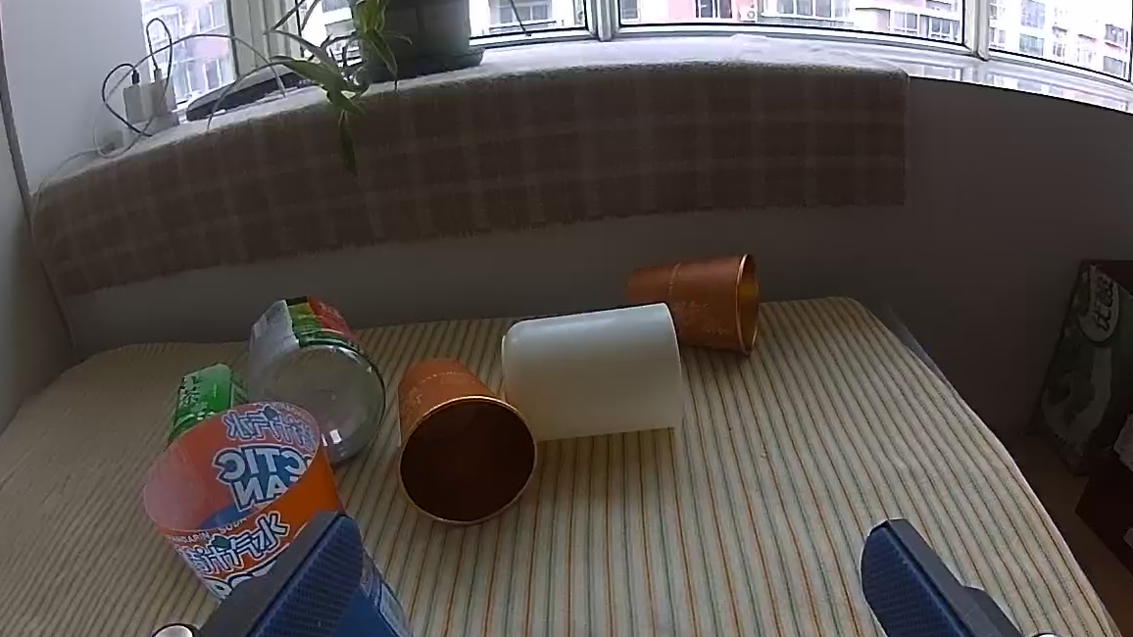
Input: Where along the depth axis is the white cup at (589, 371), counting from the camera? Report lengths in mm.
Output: approx. 331 mm
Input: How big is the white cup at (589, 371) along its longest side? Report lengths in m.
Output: approx. 0.098 m
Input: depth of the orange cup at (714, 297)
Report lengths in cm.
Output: approx. 41.0 cm
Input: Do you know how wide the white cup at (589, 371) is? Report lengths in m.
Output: approx. 0.069 m
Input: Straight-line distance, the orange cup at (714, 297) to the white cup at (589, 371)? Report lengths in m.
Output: approx. 0.124 m
